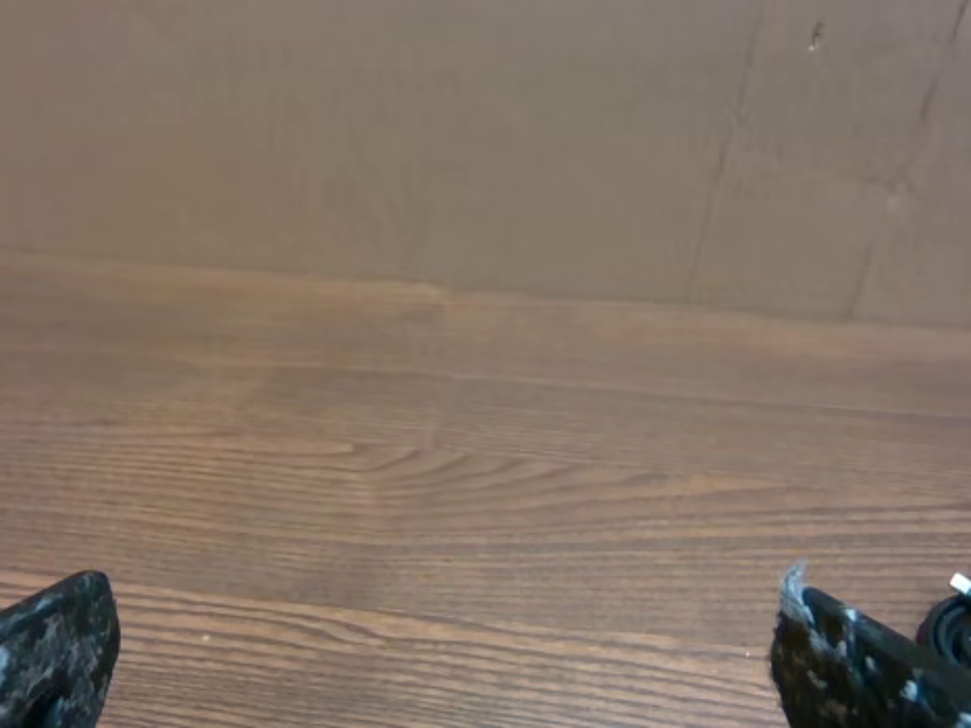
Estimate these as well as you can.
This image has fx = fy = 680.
The straight-line distance between the gripper tips and the small connector at (963, 583) is 31.9 centimetres.
